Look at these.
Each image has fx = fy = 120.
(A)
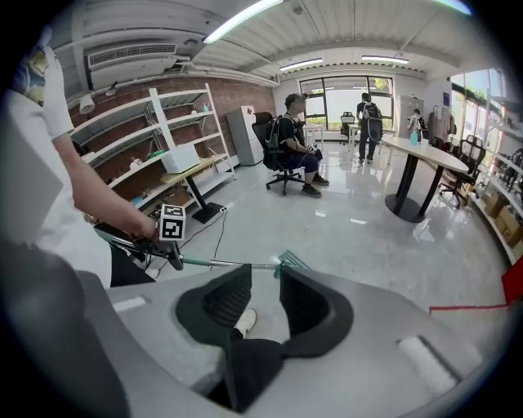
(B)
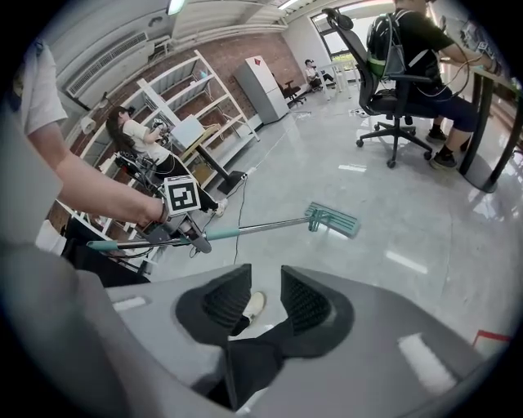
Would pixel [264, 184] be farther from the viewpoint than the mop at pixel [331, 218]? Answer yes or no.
Yes.
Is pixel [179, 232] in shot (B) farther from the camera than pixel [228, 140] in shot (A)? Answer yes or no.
No.
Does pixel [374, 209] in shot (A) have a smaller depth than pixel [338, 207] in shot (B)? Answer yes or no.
No.
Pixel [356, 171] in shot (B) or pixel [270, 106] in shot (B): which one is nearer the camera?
Pixel [356, 171] in shot (B).
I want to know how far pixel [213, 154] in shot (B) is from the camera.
1992 millimetres.
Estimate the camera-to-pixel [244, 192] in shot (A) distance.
1849 millimetres.
